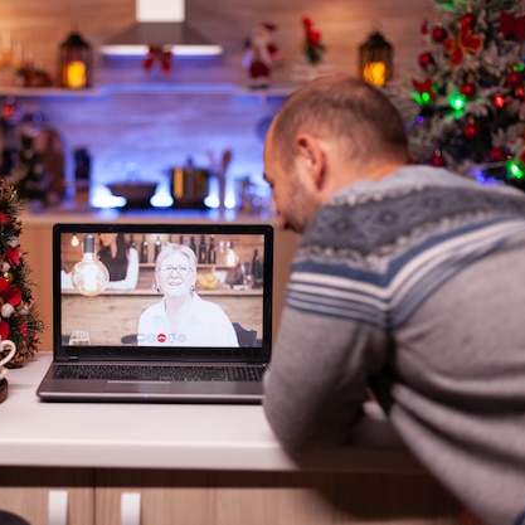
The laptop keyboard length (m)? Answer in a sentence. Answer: In real life, the laptop keyboard is about 0.36 metres long.
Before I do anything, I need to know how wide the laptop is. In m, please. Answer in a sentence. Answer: The breadth of the laptop is about 0.39 metres.
